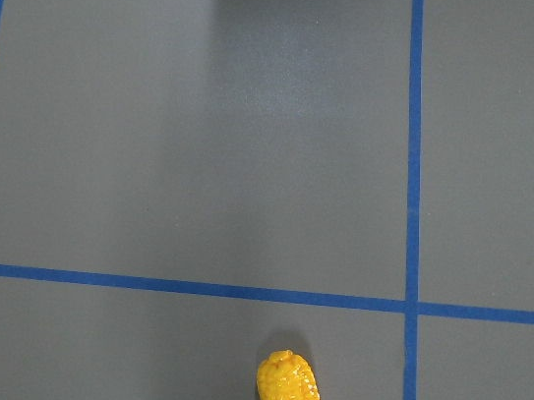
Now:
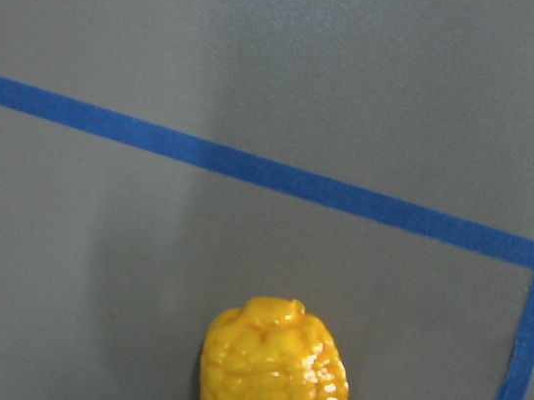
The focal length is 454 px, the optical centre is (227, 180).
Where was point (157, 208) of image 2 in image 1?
[234, 321]
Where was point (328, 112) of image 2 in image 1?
[297, 263]
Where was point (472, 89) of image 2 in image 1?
[356, 240]
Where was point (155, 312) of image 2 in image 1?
[243, 368]
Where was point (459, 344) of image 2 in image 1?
[380, 354]
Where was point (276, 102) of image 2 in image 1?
[274, 263]
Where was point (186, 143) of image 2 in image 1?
[240, 290]
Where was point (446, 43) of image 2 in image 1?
[340, 223]
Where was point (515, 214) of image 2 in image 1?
[389, 290]
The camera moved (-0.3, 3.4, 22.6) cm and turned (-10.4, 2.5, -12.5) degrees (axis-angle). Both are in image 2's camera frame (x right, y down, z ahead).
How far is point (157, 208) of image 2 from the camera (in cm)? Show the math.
Match in image 1: (234, 321)
Lens distortion: small
With the camera's turn undone = (234, 321) rotated by (10.4, -2.5, 12.5) degrees = (194, 231)
Shift in x = 194 - 157 = 37 px
Pixels from centre = 194 - 227 = -33 px
Depth = (focal length * move right - pixels from centre * move ahead) / shift = (454 * (-0.3) - (-33) * 22.6) / 37 = (-136.2 - (-745.8)) / 37 = 609.6 / 37 = 16.5 cm
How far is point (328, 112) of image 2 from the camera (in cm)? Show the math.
Match in image 1: (297, 263)
Lens distortion: small
With the camera's turn undone = (297, 263) rotated by (10.4, -2.5, 12.5) degrees = (266, 191)
Shift in y = 191 - 112 = 79 px
Pixels from centre = 191 - 180 = 11 px
Depth = (focal length * move down - pixels from centre * move ahead) / shift = (454 * 3.4 - 11 * 22.6) / 79 = (1543.6 - 248.6) / 79 = 1295 / 79 = 16.4 cm
